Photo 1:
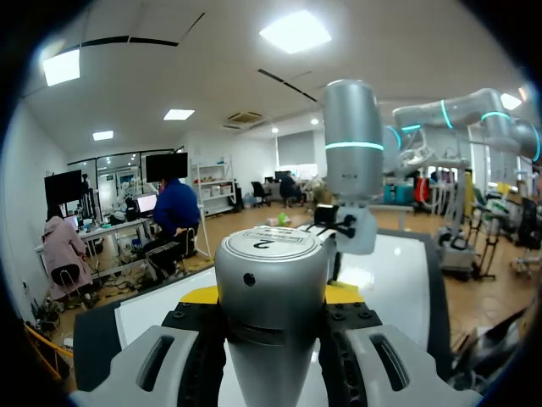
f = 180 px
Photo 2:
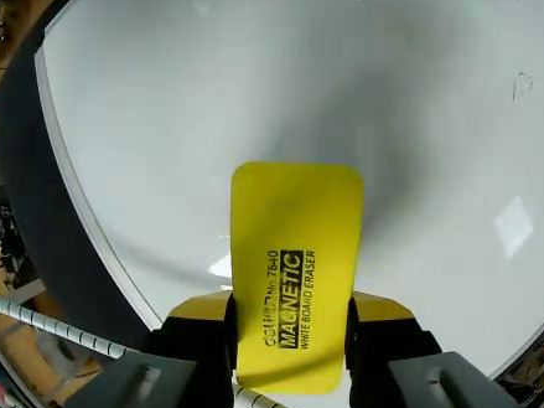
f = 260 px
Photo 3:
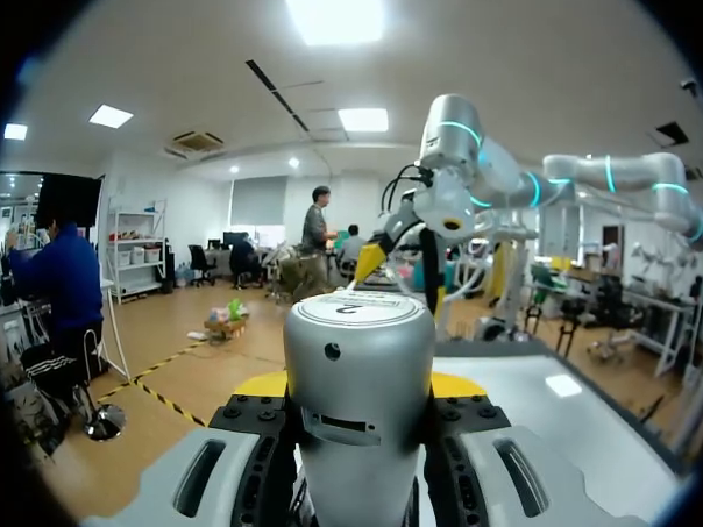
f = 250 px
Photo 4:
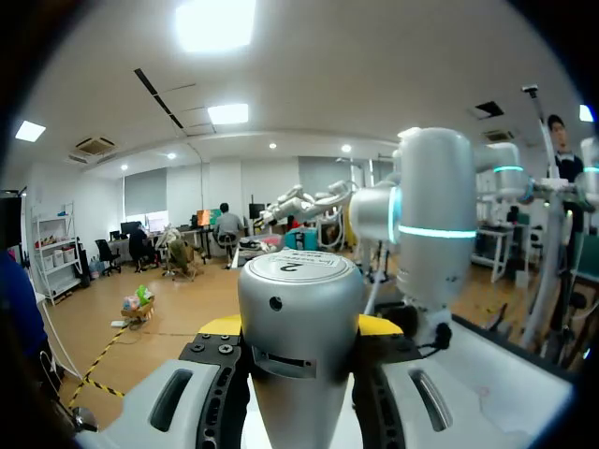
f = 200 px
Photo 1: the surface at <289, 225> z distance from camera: 3.2 metres
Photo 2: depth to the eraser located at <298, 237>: 0.1 metres
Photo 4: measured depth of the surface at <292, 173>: 4.8 metres
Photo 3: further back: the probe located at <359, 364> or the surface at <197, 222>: the surface at <197, 222>
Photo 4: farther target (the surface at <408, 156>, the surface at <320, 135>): the surface at <320, 135>
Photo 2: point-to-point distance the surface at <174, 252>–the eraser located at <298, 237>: 0.1 metres
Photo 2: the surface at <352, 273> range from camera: 0.1 metres
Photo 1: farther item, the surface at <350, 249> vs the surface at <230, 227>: the surface at <230, 227>
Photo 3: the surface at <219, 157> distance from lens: 3.9 metres
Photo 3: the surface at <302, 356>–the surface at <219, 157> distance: 5.0 metres
